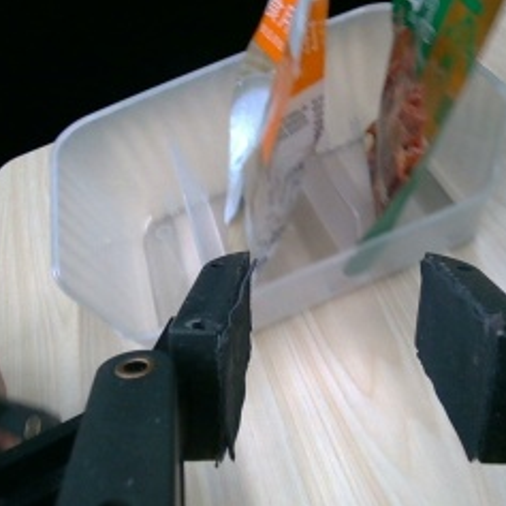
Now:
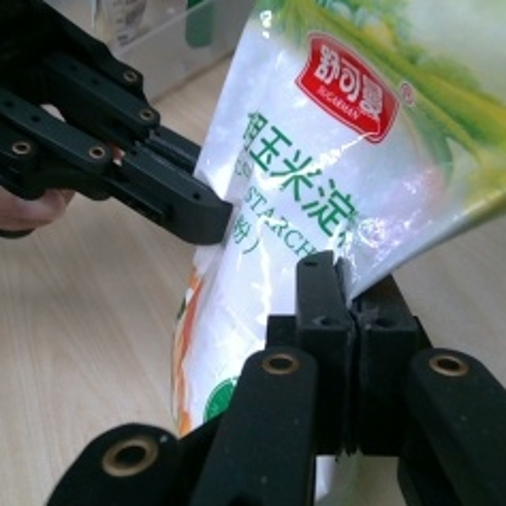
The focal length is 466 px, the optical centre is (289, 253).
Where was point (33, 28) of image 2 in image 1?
out of view
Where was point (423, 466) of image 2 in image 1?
on the gripper
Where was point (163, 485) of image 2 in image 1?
on the gripper
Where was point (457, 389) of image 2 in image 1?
on the gripper
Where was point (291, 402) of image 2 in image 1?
on the gripper
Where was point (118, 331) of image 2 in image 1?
out of view
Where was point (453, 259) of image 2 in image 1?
out of view
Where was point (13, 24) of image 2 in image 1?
out of view
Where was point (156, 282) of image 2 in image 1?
out of view
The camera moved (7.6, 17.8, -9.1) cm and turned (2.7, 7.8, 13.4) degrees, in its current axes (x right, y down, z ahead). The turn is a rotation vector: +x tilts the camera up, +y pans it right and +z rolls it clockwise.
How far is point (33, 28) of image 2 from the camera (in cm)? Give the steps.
Match in image 1: out of view, so can't triangulate
Depth: about 17.7 cm
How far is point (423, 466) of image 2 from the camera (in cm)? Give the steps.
Match in image 1: it moves with the camera, so can't triangulate
Depth: about 6.6 cm
